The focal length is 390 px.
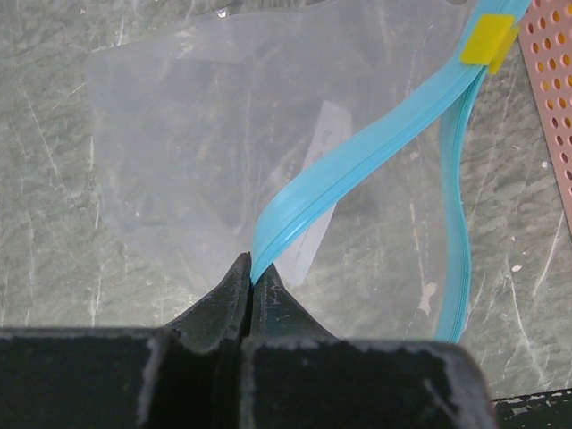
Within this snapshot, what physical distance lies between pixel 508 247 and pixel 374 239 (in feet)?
0.397

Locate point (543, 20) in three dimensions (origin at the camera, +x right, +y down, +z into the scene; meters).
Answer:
(0.182, -0.138, 0.277)

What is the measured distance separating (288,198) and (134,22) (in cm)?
29.2

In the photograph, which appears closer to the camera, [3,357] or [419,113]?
[3,357]

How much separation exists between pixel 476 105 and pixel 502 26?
0.242 metres

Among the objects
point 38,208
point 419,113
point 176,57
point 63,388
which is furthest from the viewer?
point 38,208

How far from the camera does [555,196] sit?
1.126ft

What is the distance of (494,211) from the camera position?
34.7 cm

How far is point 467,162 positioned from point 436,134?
37 millimetres

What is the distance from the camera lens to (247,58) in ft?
1.069

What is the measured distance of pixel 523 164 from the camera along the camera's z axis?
0.338 meters

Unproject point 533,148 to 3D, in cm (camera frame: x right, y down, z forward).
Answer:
(21.2, -5.6, 33.5)

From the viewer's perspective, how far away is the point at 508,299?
0.364 metres

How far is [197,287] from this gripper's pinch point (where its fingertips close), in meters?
0.239

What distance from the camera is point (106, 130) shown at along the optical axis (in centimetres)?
34.1

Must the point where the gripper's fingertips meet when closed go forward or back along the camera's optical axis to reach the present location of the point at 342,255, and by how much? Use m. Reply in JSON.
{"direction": "forward", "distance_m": 0.210}

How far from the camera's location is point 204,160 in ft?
1.129

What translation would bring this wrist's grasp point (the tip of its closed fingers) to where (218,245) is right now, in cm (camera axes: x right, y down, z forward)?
(-5.2, 1.0, 21.1)

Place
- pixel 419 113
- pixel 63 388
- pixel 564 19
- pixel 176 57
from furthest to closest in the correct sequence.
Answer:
pixel 176 57 → pixel 564 19 → pixel 419 113 → pixel 63 388

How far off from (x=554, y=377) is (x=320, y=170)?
40.4 cm

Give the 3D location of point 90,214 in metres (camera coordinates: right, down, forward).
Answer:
(-0.185, 0.000, 0.357)

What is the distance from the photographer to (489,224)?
0.350 meters

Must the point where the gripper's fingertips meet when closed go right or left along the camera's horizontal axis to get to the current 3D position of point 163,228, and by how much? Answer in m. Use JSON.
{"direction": "left", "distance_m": 0.104}

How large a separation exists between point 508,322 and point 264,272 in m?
0.342

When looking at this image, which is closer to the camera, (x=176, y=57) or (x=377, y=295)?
(x=176, y=57)

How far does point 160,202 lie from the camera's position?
0.353 metres

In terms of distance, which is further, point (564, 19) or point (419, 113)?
point (564, 19)
